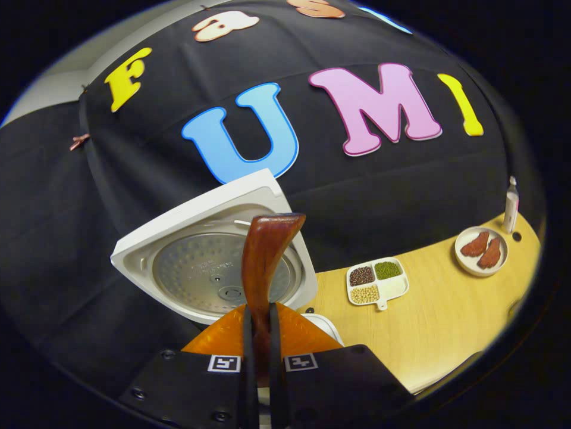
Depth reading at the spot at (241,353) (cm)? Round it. 7cm from the camera.
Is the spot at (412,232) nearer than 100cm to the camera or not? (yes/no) Yes.
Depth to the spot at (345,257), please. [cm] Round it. Roughly 64cm.
